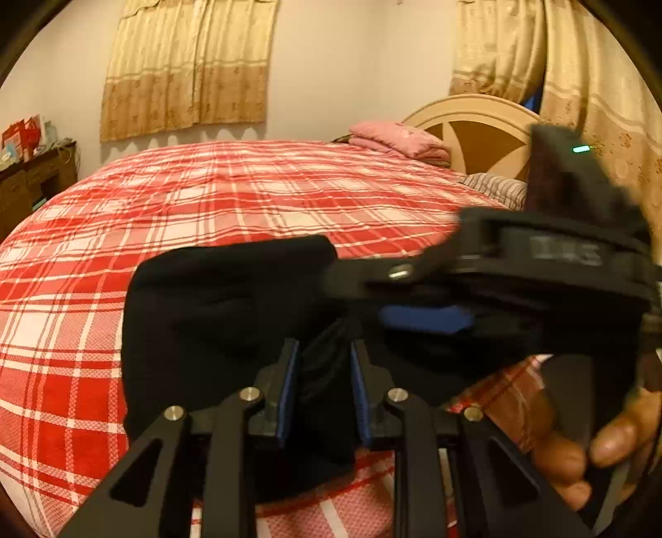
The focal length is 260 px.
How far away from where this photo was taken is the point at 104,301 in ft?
0.540

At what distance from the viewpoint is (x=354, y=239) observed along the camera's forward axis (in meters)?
0.308

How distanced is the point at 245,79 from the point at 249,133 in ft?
1.724

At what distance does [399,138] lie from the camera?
1199 mm

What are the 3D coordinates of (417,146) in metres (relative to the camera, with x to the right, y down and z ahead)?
(0.510, -0.731, 1.152)

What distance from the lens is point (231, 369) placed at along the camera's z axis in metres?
0.118

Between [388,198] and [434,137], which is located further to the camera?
[434,137]

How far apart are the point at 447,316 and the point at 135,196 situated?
0.541m

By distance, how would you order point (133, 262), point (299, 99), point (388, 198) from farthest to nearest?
point (299, 99), point (388, 198), point (133, 262)

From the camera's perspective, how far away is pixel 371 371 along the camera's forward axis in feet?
0.307

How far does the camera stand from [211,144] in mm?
1045

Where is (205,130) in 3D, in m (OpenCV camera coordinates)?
(-1.014, -1.323, 1.734)

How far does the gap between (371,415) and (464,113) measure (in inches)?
67.92

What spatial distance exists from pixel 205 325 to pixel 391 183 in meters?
0.620

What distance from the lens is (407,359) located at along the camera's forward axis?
0.162m

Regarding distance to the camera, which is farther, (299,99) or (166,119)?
(299,99)

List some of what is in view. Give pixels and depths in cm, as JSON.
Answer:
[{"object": "wooden headboard", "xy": [475, 137], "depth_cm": 110.2}, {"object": "striped pillow", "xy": [496, 186], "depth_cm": 81.3}, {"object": "red plaid bed", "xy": [248, 194], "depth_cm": 40.7}, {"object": "folded pink blanket", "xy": [396, 138], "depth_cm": 120.9}]

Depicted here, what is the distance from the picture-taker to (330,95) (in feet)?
6.221
